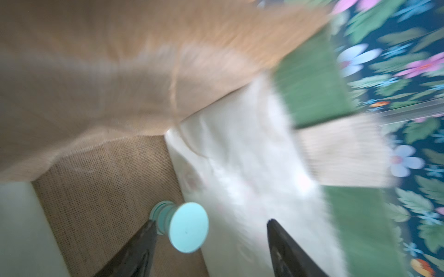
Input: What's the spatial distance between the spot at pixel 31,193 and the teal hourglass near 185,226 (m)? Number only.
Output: 0.161
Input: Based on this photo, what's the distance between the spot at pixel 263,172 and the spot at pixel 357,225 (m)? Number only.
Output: 0.062
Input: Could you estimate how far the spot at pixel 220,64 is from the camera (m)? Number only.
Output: 0.070
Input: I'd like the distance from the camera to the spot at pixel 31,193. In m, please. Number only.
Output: 0.158
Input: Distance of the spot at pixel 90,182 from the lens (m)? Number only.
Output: 0.195
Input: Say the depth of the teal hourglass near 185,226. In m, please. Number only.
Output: 0.157
